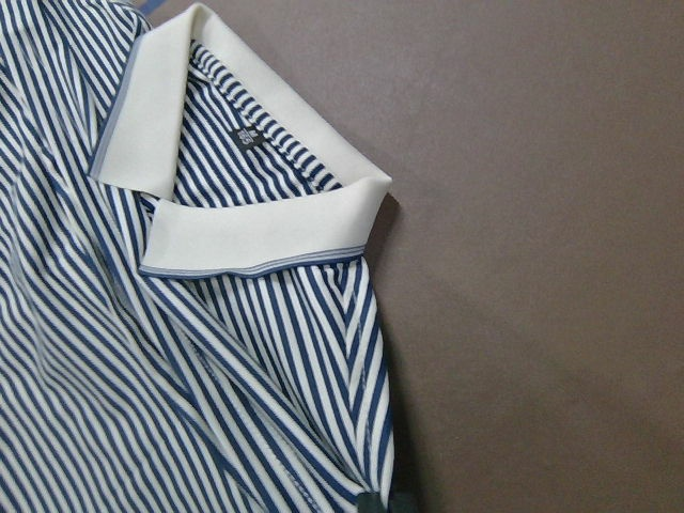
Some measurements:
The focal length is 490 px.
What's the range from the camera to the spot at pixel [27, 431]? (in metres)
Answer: The camera is 0.244 m from the spot at pixel [27, 431].
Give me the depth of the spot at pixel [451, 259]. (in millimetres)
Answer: Depth: 229 mm.
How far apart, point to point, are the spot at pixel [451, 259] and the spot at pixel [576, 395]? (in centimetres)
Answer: I get 7.7 cm.
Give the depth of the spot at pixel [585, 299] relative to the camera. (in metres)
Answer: Around 0.213 m.
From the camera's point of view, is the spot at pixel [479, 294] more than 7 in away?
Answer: Yes.
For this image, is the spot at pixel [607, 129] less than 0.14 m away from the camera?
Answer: No.
